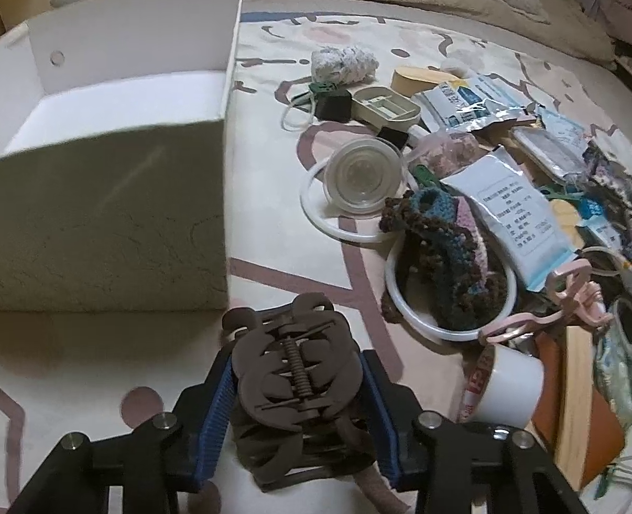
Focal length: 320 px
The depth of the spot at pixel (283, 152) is 24.0 cm.
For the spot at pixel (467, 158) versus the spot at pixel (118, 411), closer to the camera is the spot at pixel (118, 411).
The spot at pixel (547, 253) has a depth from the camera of 16.2 cm.
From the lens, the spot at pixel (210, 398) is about 8.2 cm away.
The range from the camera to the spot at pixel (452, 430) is 6.9 cm.
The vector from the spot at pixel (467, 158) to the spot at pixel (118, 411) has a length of 26.8 cm.
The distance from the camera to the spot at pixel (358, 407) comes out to 10.3 cm.
